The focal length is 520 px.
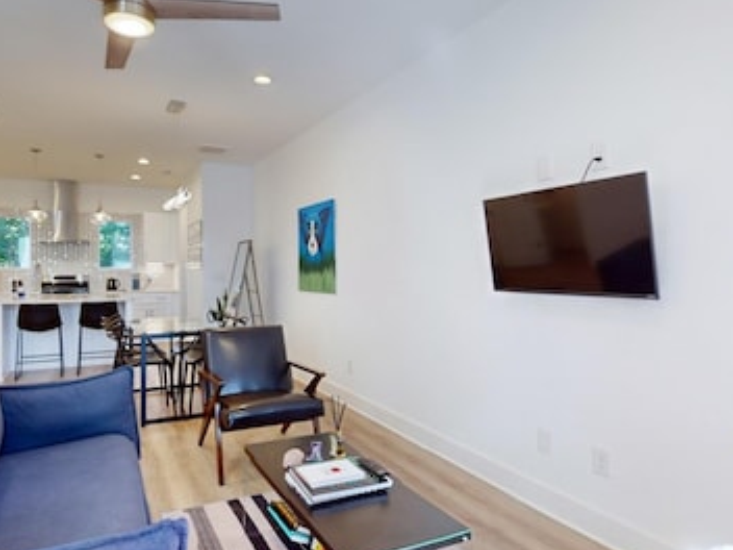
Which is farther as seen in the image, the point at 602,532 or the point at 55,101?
the point at 55,101

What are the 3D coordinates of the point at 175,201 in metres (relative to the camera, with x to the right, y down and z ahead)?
(-2.03, -0.79, 5.32)

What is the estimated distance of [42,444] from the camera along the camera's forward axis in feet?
7.41

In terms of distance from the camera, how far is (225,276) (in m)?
6.82

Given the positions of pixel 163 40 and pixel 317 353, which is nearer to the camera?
pixel 163 40

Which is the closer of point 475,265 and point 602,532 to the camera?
point 602,532

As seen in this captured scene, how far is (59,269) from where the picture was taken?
7.95 metres

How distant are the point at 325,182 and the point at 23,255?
577cm

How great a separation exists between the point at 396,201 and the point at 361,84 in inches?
40.4

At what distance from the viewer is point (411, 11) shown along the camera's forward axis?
3.05 meters

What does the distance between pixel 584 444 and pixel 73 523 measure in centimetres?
219

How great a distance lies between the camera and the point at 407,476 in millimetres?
3154

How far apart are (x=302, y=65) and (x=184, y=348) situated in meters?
2.61

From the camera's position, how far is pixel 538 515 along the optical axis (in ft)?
8.92

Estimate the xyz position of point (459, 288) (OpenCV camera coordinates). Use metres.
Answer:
(0.56, 0.08, 3.34)

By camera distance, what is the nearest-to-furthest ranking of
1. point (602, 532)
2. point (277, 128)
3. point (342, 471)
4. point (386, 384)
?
1. point (342, 471)
2. point (602, 532)
3. point (386, 384)
4. point (277, 128)

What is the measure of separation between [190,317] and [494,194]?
552cm

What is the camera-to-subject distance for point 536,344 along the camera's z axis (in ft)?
9.31

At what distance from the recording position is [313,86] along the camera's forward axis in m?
4.16

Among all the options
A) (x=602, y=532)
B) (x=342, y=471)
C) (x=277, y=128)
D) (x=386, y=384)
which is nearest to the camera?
(x=342, y=471)

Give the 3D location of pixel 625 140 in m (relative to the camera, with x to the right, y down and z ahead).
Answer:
(1.12, -0.59, 2.39)

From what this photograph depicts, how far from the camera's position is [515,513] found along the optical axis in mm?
2739

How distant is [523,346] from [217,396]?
186cm
